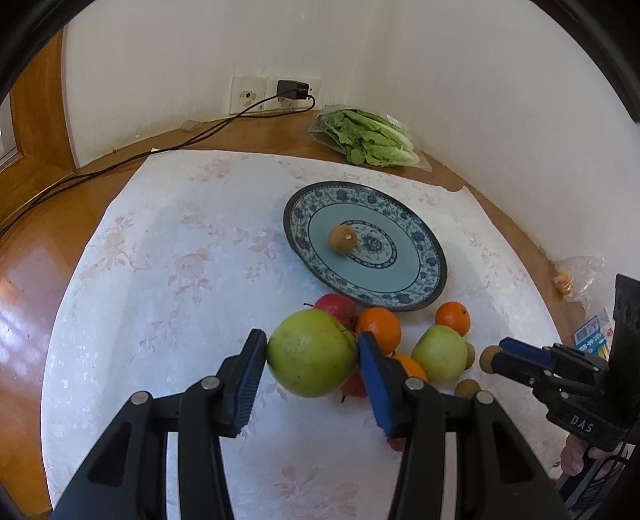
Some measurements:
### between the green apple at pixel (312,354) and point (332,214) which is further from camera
point (332,214)

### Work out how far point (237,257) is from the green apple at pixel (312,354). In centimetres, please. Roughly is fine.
13 centimetres

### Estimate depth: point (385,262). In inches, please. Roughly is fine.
9 inches

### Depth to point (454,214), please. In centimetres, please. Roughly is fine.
36 centimetres

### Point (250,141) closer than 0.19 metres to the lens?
no

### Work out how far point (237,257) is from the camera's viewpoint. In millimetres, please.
201 millimetres

